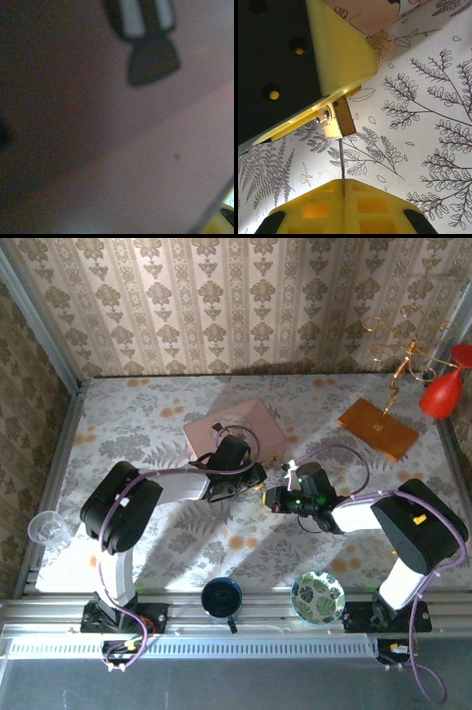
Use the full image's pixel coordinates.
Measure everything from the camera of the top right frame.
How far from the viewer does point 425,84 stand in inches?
4.28

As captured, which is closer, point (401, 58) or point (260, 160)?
point (401, 58)

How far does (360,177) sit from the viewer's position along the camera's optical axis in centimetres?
12.4

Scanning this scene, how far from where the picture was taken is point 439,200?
0.095 m

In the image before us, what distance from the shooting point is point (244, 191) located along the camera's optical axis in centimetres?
22.4

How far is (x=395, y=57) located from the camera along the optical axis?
0.124 m

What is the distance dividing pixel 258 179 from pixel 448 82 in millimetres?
209

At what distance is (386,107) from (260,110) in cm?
8.0

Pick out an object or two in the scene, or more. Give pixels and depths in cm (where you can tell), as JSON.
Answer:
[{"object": "fern-printed tablecloth", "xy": [437, 122], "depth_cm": 10.1}, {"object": "tiny brass-gold padlock", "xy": [339, 122], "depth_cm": 8.3}, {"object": "thin silvery key", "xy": [342, 158]}]

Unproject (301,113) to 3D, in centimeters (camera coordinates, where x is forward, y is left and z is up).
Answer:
(6.8, 1.9, 0.1)

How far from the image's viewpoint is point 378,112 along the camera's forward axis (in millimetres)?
125

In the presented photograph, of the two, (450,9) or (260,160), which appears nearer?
(450,9)

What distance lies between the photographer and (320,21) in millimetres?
66

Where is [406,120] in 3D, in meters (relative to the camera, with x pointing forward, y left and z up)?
(0.112, -0.029, -0.002)

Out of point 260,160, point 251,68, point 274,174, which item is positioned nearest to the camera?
point 251,68

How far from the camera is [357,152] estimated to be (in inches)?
5.10

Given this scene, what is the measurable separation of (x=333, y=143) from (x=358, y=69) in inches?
3.13

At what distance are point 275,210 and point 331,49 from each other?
0.194ft
